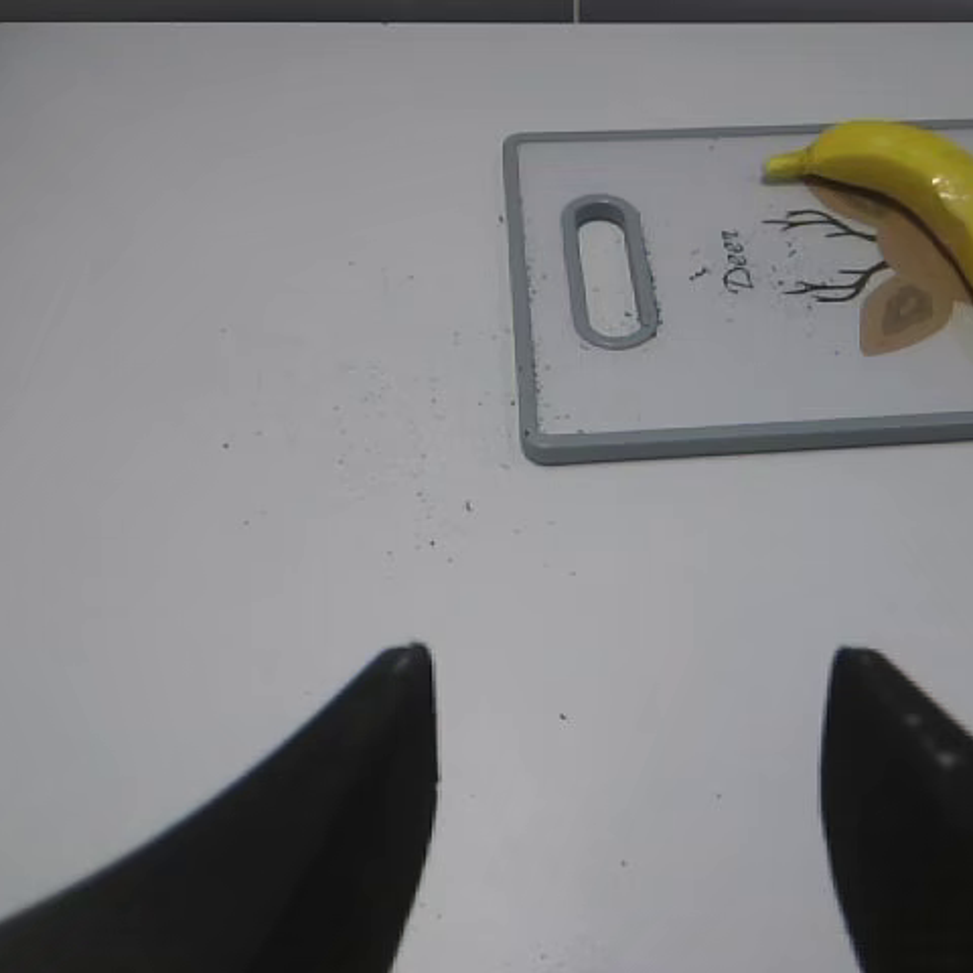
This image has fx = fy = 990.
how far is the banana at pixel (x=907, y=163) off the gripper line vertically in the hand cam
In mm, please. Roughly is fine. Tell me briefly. Should be 36 millimeters up.
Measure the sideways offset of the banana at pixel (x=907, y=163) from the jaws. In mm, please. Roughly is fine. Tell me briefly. Maybe 139 millimeters to the right.
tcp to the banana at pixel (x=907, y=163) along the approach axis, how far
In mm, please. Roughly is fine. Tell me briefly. Roughly 409 millimeters.
